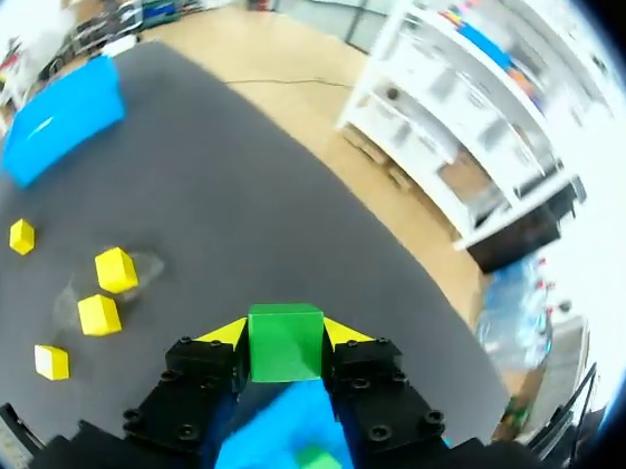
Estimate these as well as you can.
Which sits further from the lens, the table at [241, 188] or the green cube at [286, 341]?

table

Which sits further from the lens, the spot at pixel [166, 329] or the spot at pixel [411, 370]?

spot at pixel [411, 370]

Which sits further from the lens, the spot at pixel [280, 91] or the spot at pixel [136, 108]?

spot at pixel [280, 91]

